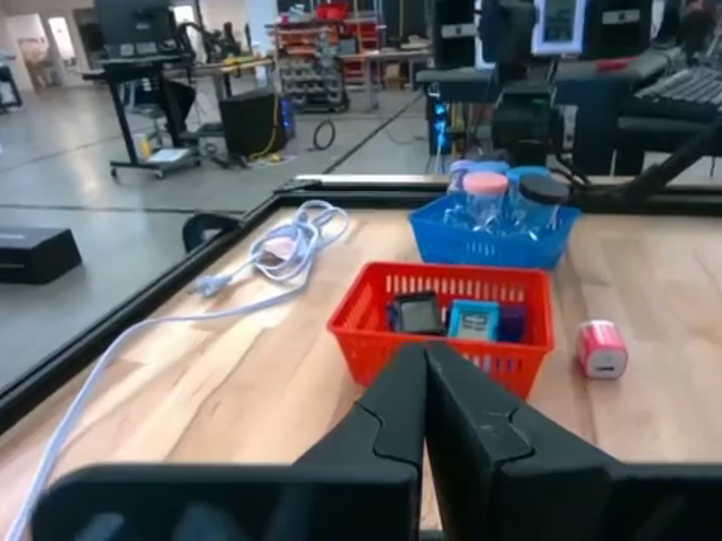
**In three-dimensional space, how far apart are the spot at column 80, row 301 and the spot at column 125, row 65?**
82 in

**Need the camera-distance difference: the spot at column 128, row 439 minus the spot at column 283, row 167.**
-157 in

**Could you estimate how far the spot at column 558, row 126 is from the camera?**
25 in

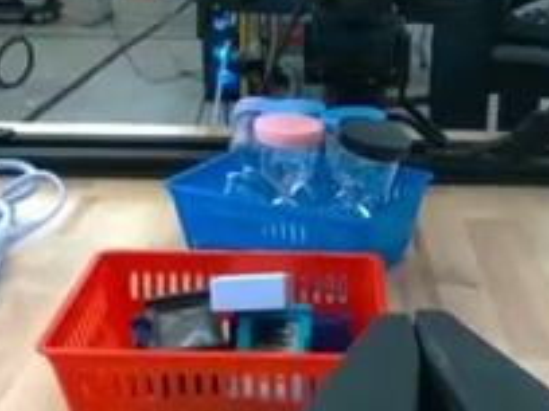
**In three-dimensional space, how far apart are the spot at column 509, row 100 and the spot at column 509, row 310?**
23 in

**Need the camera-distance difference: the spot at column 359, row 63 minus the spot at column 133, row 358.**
13 in

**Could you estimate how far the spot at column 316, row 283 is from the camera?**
19 in

